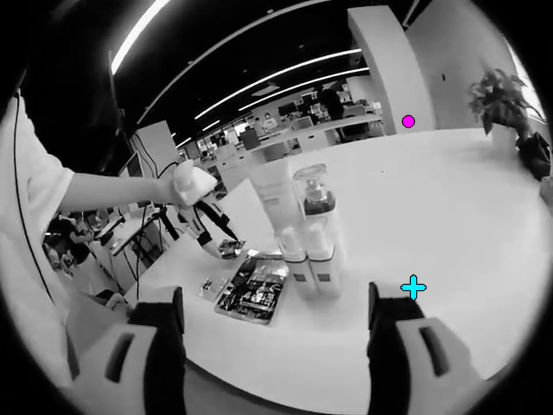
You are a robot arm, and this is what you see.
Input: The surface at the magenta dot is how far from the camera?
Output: 183.8 cm
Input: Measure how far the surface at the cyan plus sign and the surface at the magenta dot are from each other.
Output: 271.0 cm
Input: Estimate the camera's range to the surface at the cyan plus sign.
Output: 17.1 cm
